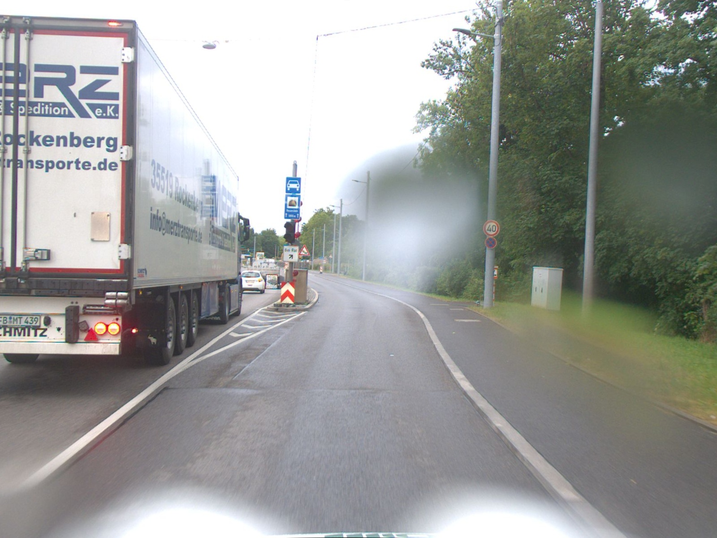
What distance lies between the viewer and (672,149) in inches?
966

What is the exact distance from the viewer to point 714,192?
2282 centimetres

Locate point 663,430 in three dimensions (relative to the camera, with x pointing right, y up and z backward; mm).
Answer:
(2840, -1433, -6803)

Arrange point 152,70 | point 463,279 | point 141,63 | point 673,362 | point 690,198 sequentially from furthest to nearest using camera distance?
point 463,279, point 690,198, point 673,362, point 152,70, point 141,63

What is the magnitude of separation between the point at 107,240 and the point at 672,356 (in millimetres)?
10089

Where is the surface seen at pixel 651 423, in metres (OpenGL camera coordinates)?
(2.86, -1.44, -7.14)

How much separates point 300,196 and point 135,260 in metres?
19.3

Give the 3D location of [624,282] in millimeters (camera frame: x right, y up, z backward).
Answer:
(10560, -493, -28973)

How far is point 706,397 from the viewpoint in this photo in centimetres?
832

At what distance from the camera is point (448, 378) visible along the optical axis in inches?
410

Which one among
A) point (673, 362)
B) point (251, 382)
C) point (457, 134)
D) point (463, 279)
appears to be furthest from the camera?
point (457, 134)

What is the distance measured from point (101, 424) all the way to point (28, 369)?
4.02m

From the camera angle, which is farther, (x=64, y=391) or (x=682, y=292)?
(x=682, y=292)

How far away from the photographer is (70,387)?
901cm

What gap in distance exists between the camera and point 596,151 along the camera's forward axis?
30.2 meters

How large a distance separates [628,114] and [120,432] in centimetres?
2800

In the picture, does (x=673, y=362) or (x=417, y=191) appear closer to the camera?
(x=673, y=362)

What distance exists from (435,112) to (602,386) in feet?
155

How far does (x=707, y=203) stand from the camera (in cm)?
2353

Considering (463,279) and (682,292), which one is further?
(463,279)

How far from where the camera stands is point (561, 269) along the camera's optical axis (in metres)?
29.9

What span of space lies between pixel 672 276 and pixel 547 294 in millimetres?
6216

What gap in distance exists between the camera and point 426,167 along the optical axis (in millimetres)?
57686
